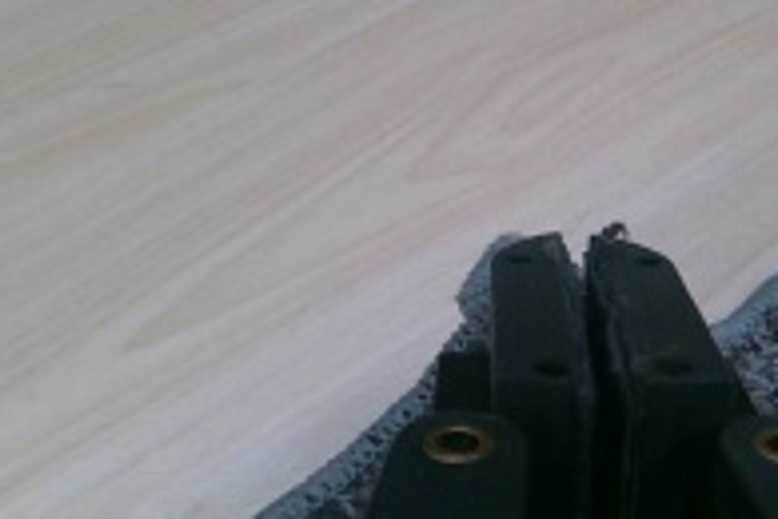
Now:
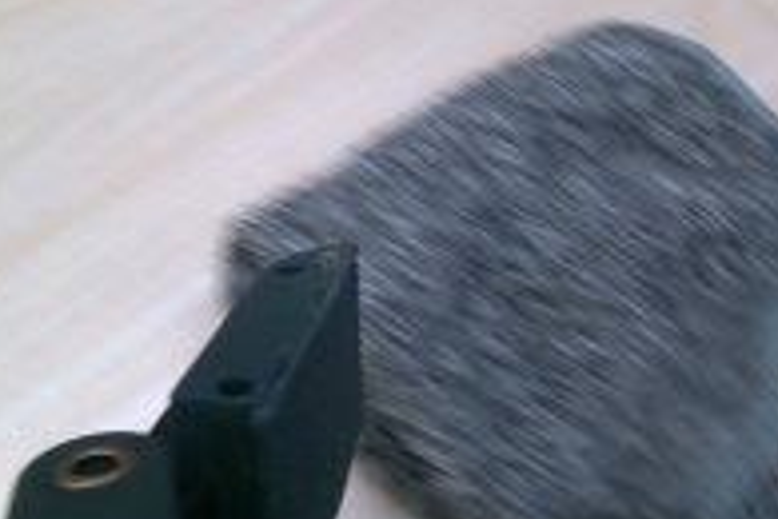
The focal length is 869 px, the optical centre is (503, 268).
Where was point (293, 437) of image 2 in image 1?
on the gripper
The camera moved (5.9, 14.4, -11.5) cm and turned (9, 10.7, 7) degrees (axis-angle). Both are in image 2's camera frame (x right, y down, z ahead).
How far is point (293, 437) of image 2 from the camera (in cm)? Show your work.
Same point in image 1: it moves with the camera, so can't triangulate
Depth ≈ 7.6 cm
